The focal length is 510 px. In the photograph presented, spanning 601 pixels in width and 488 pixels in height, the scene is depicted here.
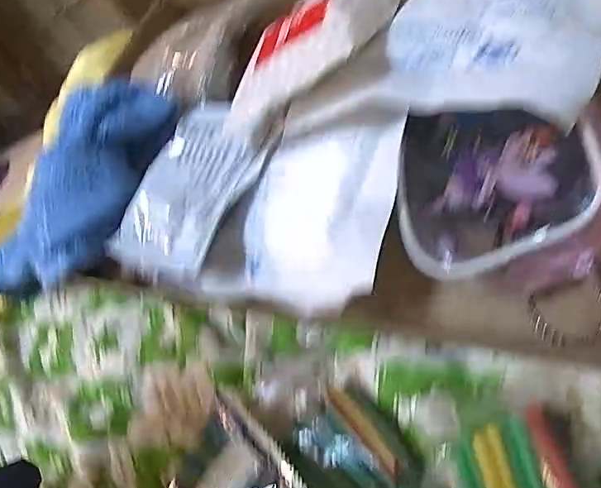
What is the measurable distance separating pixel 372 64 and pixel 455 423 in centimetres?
13.2

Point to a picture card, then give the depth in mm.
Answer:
(321, 468), 160 mm

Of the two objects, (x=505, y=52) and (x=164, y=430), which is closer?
(x=505, y=52)

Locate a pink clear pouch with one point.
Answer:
(511, 195)

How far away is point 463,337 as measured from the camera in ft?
0.48

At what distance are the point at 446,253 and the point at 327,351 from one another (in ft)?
0.20

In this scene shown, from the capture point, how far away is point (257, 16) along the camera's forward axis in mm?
279

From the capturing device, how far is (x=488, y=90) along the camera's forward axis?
5.83 inches

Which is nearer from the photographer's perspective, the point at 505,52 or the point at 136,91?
the point at 505,52

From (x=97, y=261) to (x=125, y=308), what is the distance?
0.108 ft

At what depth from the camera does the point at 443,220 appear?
16.3 cm

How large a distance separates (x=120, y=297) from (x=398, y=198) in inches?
6.53

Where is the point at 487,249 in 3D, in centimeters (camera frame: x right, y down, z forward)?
(5.6, 0.1, 14.9)

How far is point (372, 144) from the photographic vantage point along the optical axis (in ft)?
0.59

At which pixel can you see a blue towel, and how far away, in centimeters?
[89,187], 23.3 centimeters

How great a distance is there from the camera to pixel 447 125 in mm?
177

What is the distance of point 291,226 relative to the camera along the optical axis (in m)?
0.19

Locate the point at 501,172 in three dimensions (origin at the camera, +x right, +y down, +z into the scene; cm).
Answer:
(6.3, -2.5, 15.6)

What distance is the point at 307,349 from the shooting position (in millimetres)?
194
